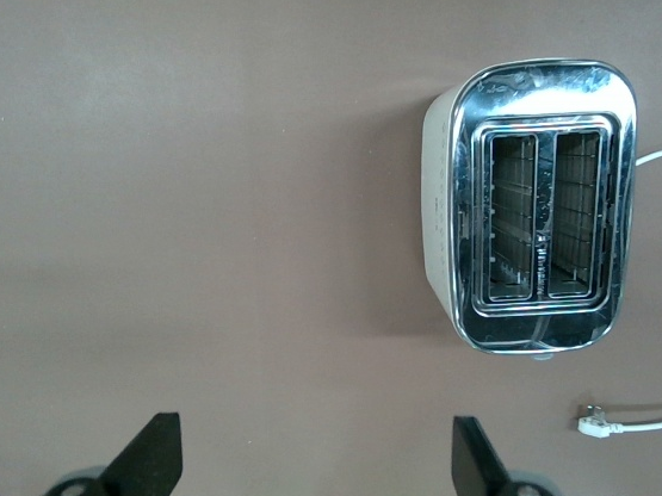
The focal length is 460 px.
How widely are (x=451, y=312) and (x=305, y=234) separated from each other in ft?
0.739

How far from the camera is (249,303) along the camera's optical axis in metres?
0.594

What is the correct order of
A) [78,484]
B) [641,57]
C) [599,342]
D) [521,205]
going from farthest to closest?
[599,342] > [641,57] > [521,205] > [78,484]

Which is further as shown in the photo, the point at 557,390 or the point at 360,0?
the point at 557,390

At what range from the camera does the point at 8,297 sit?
1.971 ft

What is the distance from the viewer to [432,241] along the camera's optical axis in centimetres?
48.5

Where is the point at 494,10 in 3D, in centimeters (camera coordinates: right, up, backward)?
(18.4, 26.7, -51.3)

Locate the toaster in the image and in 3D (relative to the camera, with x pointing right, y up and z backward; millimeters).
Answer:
(542, 206), at (175, 34, -375)

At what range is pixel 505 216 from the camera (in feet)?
1.444

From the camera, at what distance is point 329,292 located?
58.7 centimetres

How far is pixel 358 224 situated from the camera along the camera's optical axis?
56.8 centimetres

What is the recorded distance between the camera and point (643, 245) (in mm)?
559

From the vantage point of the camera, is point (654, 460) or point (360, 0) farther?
point (654, 460)

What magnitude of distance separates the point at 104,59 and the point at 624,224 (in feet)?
1.853

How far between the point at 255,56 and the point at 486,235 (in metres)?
0.334

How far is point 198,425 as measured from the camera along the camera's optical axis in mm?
634

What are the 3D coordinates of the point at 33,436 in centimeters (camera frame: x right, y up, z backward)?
(-41.0, -26.2, -64.5)

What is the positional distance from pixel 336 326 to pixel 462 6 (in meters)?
0.405
